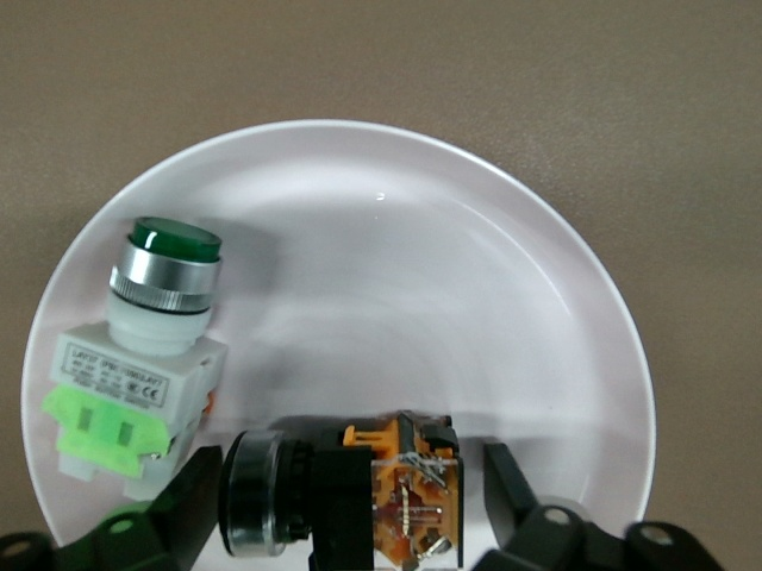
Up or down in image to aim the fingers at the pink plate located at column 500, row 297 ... up
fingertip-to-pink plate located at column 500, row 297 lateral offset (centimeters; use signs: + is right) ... 4.6
